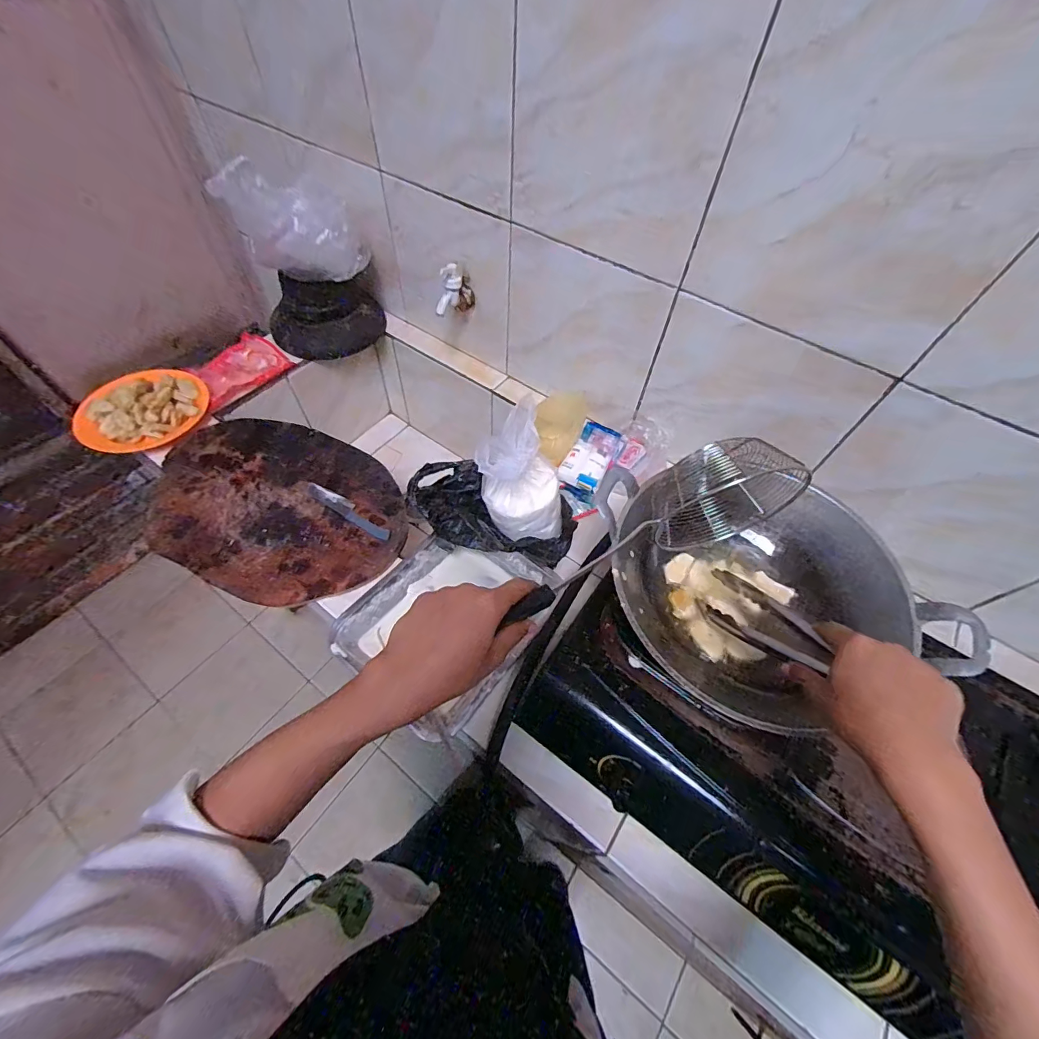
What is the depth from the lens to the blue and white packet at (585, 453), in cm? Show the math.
Edges: (609, 427), (573, 489)
Real size parallel to the image plane ≈ 12.9 cm
Size in pixels = √((609 - 573)² + (489 - 427)²) = 72 px
Focal length ≈ 440 px
Depth = focal length × real size / size in pixels = 440 × 12.9 / 72 = 78.8 cm
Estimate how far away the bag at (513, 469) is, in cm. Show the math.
Edges: (518, 402), (555, 539)
Real size parallel to the image plane ≈ 19.4 cm
Size in pixels = √((555 - 518)² + (539 - 402)²) = 142 px
Depth = focal length × real size / size in pixels = 440 × 19.4 / 142 = 60.1 cm
